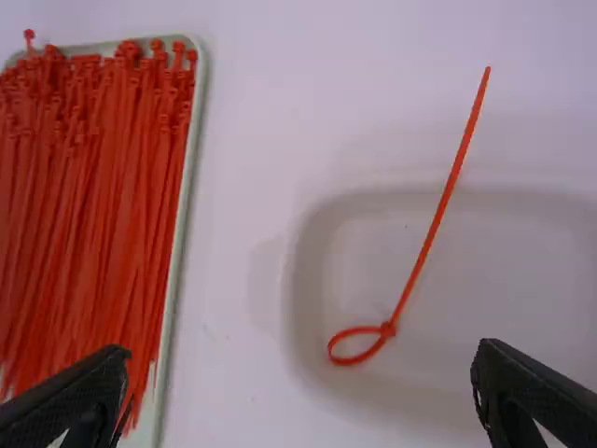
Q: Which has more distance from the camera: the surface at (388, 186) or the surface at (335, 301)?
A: Probably the surface at (335, 301).
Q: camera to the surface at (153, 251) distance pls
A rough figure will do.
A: The depth is 31 centimetres.
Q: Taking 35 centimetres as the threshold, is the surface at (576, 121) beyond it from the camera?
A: nope
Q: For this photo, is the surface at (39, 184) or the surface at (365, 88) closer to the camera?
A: The surface at (365, 88), I think.
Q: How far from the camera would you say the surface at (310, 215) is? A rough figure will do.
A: Somewhere near 23 centimetres.
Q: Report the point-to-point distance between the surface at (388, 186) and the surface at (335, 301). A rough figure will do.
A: Straight line: 9 centimetres.
